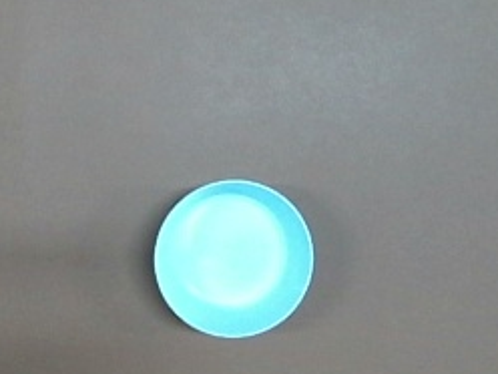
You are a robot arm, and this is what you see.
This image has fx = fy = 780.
Any idea how wide the blue bowl is? I need it in millimeters. No need to be exact.
It's about 124 mm across.
